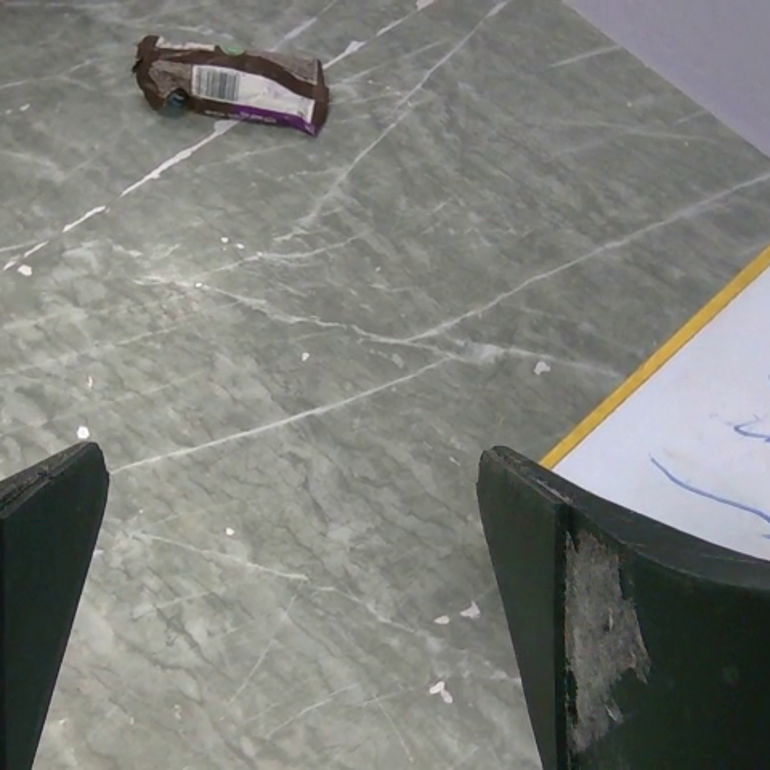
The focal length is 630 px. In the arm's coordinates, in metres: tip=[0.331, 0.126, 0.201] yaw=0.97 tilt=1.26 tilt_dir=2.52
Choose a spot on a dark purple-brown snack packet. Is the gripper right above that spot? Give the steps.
Dark purple-brown snack packet: pixel (204, 79)
Where the gripper would land: (290, 550)
Error right in the image ≈ -0.061 m
Error up in the image ≈ 0.293 m
Image right, in the arm's axes = (cos(yaw), sin(yaw)) = (cos(0.97), sin(0.97)) = (0.565, 0.825)
Image up, in the arm's axes = (-sin(yaw), cos(yaw)) = (-0.825, 0.565)
Move = error right × image right + error up × image up = -0.061 × (0.565, 0.825) + 0.293 × (-0.825, 0.565) = (-0.276, 0.115) m
New position = tip + move = (0.331, 0.126) + (-0.276, 0.115) = (0.055, 0.241) m
Distance to move = √((-0.276)² + 0.115²) = 0.299 m
Lined up (within 0.02 m)? 0.299 ≥ 0.02, so no
